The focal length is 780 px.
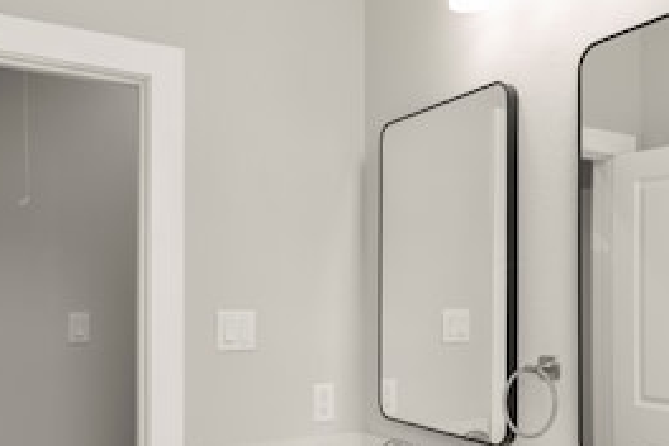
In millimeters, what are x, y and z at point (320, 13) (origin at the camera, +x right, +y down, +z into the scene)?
(-30, -619, 2398)

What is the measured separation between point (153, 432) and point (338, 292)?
66 centimetres

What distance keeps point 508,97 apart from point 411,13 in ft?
1.75

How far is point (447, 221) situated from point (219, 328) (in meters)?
0.70

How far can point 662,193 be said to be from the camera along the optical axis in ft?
4.50

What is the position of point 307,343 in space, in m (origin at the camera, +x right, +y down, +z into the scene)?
(-0.07, 0.36, 2.28)

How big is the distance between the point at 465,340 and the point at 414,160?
0.53 m

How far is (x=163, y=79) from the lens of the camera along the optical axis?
2.13 metres

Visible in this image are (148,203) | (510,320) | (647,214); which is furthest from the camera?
(148,203)

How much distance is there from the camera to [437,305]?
199 cm

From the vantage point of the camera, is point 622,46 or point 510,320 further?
point 510,320

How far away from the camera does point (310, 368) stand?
2.28m

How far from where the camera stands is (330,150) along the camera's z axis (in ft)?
7.79

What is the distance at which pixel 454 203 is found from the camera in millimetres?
1939

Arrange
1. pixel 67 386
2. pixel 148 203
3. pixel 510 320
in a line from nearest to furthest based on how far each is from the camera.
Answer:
pixel 510 320
pixel 148 203
pixel 67 386

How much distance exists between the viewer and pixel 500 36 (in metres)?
1.87

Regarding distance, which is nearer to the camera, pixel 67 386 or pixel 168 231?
pixel 168 231

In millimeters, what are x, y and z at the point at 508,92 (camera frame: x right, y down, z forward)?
(413, -302, 1814)

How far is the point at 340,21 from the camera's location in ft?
7.97

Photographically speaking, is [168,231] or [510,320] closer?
[510,320]

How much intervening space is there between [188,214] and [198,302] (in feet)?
0.79

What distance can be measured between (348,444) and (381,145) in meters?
0.90

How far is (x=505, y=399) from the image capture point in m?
1.74
